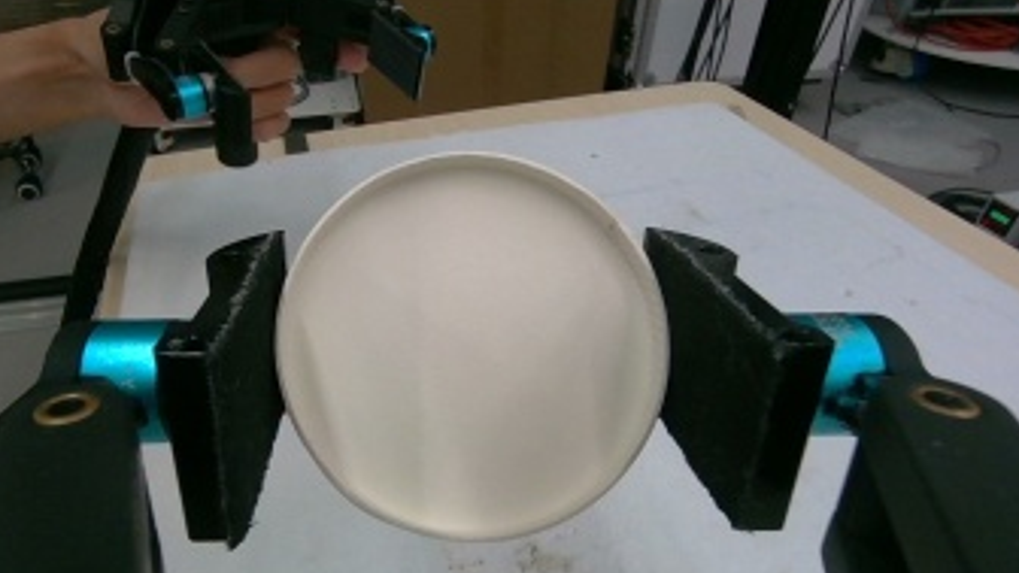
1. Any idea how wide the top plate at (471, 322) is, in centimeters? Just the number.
5.3
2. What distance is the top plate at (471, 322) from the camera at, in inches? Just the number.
3.6
